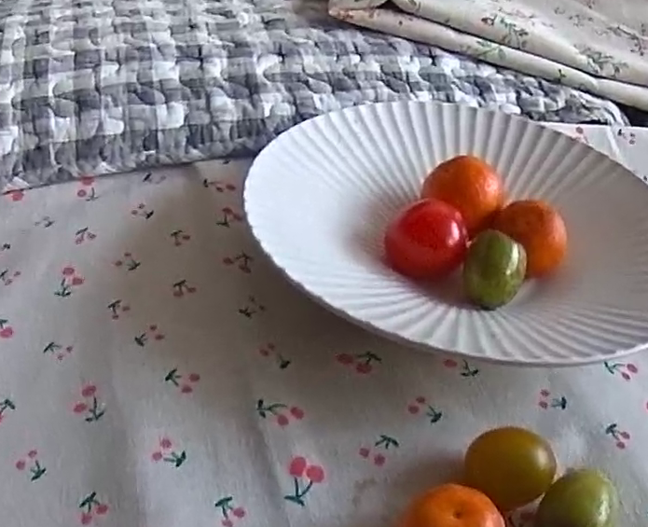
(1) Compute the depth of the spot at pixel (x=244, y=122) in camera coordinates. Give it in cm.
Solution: 40.0 centimeters.
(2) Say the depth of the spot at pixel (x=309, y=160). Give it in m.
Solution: 0.353 meters.
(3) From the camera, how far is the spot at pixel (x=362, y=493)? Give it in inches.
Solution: 9.1 inches.
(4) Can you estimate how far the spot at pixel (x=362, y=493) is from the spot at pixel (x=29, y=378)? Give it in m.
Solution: 0.146 meters.
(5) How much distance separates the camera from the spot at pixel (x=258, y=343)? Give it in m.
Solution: 0.284 meters.
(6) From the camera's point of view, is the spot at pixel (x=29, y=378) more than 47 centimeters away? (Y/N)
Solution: N.
